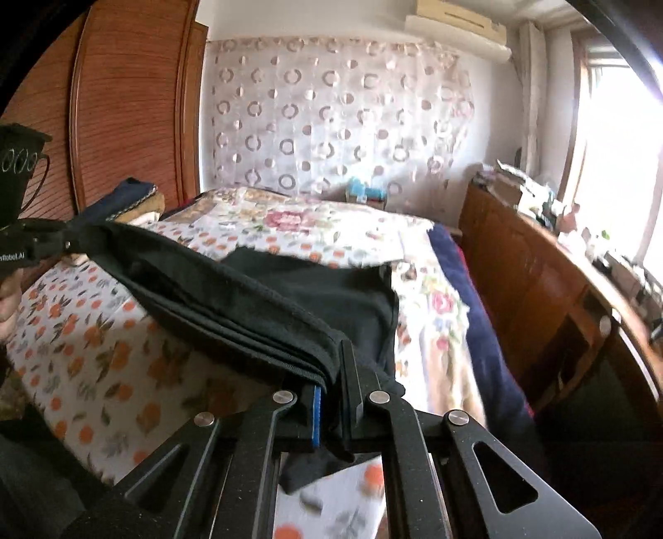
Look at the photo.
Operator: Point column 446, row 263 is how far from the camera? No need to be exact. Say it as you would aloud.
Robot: one hundred four centimetres
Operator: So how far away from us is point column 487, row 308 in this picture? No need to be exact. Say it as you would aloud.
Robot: one hundred forty-two centimetres
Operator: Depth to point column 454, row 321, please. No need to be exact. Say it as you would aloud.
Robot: seventy-one centimetres
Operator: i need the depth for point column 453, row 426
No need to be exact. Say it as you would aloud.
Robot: six centimetres
